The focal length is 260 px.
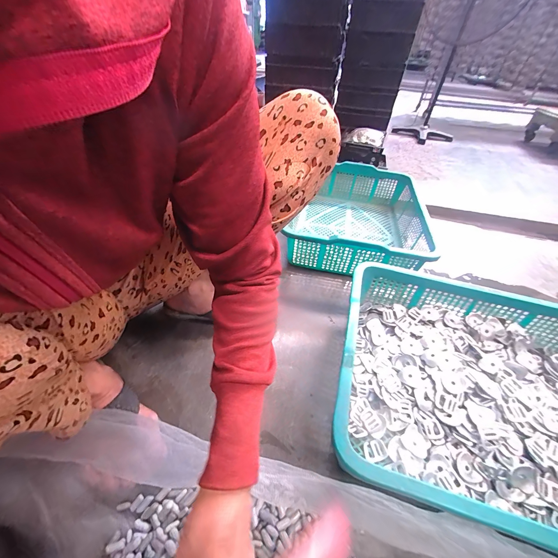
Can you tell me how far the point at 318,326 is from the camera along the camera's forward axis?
1.819ft

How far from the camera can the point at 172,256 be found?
1.228 ft

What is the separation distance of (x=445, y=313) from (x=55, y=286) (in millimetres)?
596

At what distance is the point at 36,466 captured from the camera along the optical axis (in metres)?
0.332

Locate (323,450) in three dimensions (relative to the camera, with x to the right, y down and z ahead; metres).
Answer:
(0.066, 0.257, 0.385)

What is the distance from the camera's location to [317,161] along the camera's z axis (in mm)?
327

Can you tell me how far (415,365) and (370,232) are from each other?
1.555ft

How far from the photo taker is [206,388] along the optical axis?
0.446 m

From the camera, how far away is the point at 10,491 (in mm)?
315

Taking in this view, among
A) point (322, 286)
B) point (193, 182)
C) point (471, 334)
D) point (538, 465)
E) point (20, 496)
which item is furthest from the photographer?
point (322, 286)

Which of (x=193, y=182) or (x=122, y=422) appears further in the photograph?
(x=122, y=422)

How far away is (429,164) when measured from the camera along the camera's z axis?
2.092 m

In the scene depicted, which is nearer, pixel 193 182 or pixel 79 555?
pixel 193 182

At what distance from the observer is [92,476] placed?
0.331 m

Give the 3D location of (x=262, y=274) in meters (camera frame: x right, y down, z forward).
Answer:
(-0.018, -0.005, 0.278)

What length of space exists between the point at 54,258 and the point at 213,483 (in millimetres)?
201

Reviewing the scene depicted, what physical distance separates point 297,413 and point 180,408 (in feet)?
0.621

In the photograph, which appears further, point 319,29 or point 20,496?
point 319,29

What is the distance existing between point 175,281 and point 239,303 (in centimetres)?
17.9

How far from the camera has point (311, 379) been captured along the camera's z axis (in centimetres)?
46.3

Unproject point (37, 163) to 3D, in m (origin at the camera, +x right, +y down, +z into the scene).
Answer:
(-0.110, -0.053, 0.117)

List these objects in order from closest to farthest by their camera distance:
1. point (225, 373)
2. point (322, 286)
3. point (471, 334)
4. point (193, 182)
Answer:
point (193, 182)
point (225, 373)
point (471, 334)
point (322, 286)

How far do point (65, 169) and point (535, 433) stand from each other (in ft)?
2.019
